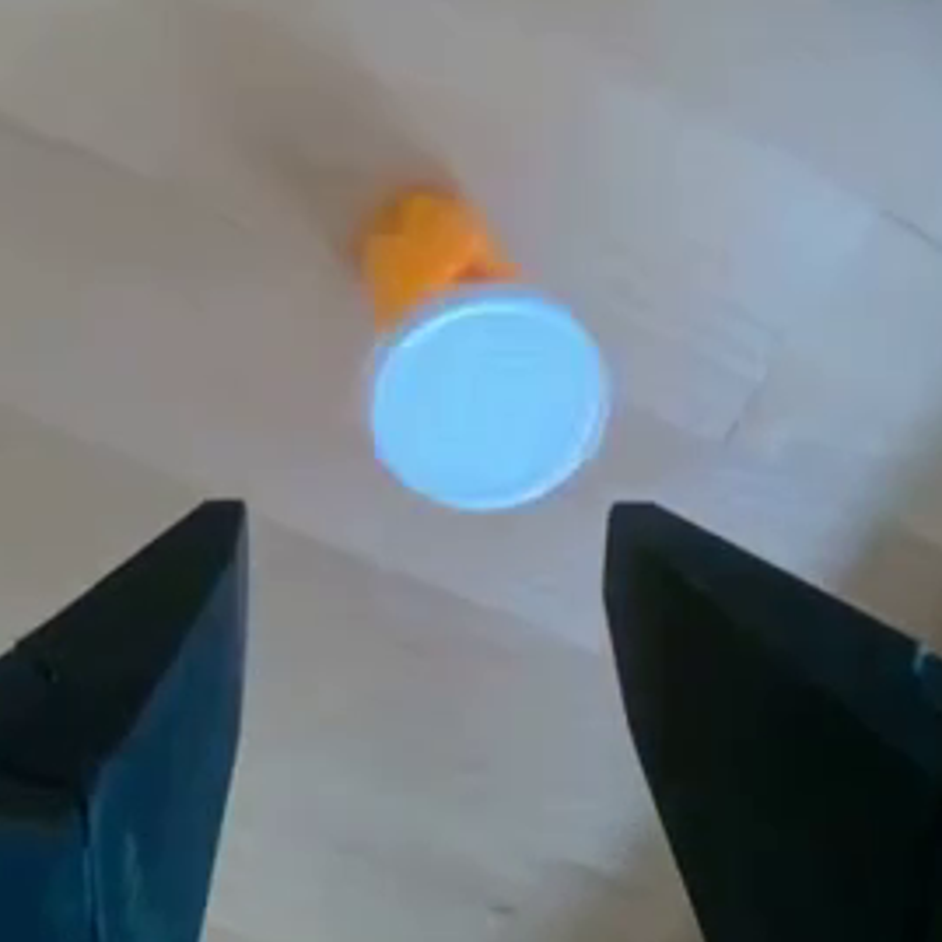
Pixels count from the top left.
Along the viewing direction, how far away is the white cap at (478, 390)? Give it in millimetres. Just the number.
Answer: 131
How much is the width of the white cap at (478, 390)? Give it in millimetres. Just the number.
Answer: 28
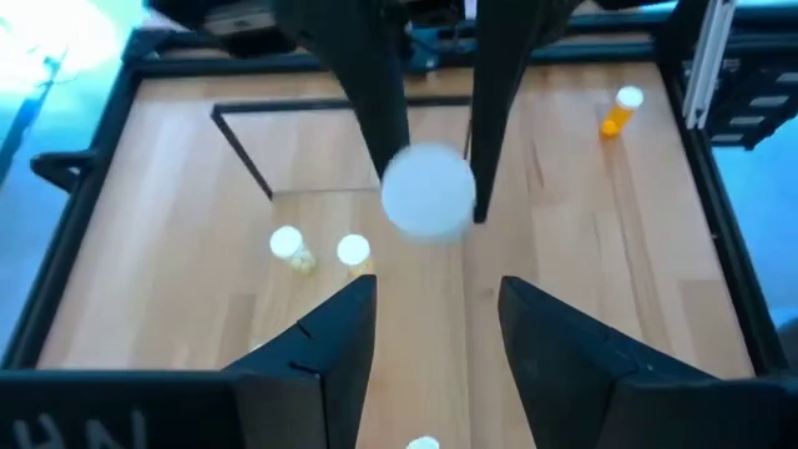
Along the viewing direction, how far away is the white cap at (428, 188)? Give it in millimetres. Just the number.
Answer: 117
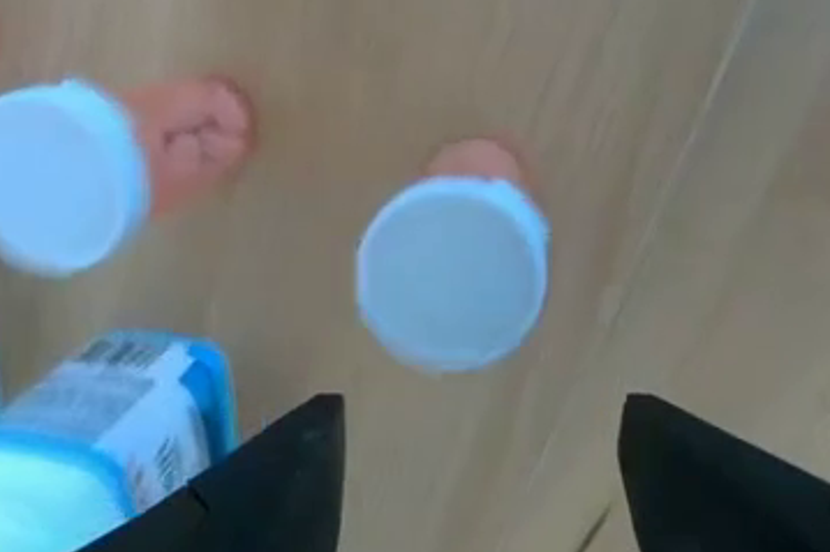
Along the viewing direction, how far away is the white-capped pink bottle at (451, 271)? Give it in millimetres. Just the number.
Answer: 105
